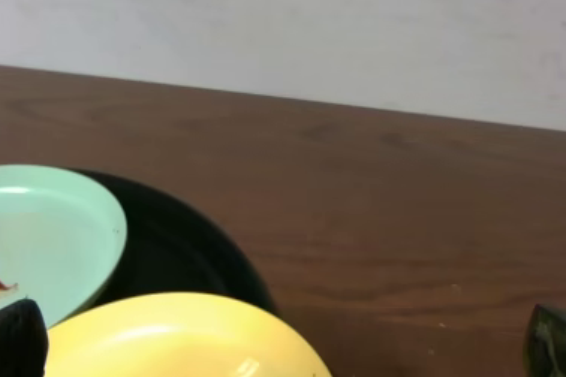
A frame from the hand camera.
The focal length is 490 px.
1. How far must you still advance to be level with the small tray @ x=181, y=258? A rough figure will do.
roughly 0.21 metres
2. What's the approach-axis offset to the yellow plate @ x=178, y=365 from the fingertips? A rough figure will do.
roughly 0.11 metres
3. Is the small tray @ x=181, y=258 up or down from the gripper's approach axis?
down
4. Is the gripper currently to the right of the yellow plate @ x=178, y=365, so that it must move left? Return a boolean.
true
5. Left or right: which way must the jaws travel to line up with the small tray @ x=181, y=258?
left
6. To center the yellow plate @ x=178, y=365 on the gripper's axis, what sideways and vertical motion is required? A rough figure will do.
left: 0.05 metres, then down: 0.13 metres
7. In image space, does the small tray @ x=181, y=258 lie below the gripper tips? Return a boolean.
false
